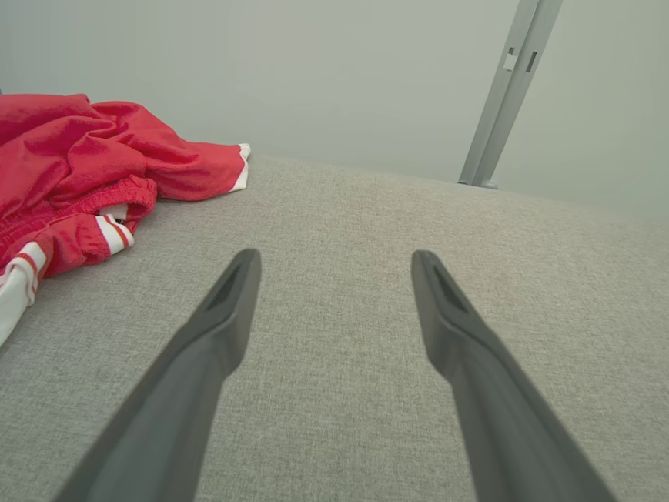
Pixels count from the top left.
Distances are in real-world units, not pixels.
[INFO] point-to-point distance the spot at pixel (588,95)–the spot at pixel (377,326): 68 centimetres
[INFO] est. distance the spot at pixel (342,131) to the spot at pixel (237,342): 66 centimetres
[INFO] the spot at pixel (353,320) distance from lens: 24 centimetres
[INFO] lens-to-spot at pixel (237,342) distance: 9 centimetres
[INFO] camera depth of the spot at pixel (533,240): 34 centimetres
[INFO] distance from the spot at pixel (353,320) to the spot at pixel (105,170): 20 centimetres
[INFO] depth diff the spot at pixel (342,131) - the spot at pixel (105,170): 44 centimetres
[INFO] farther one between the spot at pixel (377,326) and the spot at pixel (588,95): The spot at pixel (588,95)
